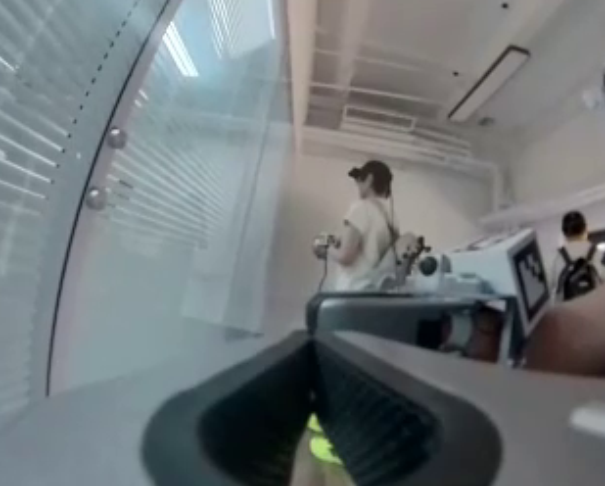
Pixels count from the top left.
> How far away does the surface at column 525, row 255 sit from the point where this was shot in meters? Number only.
0.194
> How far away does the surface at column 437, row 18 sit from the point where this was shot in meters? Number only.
2.157
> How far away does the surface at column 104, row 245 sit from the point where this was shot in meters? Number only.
0.495
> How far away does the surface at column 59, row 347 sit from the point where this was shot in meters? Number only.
0.406
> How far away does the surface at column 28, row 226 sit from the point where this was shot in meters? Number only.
0.325
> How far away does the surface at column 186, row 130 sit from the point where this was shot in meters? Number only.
0.719
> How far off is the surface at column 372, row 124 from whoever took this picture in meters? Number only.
3.433
